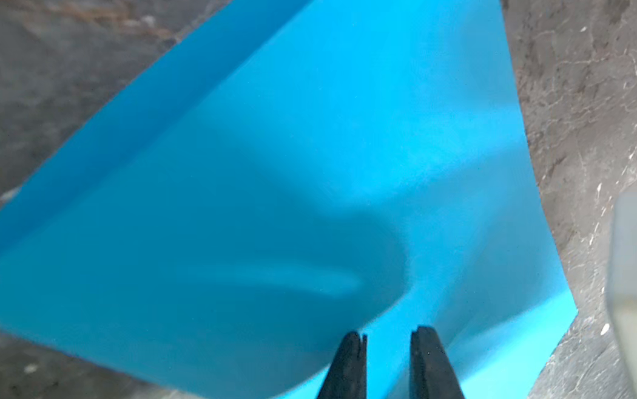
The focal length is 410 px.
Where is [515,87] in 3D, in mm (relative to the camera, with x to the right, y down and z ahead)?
(57, -30, 107)

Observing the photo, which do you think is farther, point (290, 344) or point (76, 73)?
point (290, 344)

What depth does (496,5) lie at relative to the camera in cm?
9.2

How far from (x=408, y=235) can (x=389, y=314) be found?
0.078ft

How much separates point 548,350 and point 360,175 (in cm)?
15.3

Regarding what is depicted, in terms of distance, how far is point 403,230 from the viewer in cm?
10.8

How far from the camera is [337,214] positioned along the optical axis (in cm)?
9.6

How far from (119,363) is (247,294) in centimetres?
2.5

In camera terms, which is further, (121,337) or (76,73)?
(121,337)

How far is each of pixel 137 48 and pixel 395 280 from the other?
81 millimetres

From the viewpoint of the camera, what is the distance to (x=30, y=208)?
73mm

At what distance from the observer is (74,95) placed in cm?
6.9

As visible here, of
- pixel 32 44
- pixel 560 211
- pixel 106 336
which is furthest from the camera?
pixel 560 211

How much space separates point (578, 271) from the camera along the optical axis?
174mm

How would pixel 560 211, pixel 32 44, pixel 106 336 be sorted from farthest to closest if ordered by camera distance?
pixel 560 211, pixel 106 336, pixel 32 44

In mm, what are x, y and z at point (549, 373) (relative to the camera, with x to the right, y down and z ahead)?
(115, 80, 201)

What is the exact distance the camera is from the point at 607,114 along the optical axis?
13.4 centimetres

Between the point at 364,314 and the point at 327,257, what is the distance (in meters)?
0.024

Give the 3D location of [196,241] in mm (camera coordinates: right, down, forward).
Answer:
(-22, 7, 85)

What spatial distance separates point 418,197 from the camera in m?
0.106

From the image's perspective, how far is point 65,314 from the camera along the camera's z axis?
84 millimetres

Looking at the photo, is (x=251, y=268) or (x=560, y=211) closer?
(x=251, y=268)

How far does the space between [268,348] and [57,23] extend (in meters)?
0.076
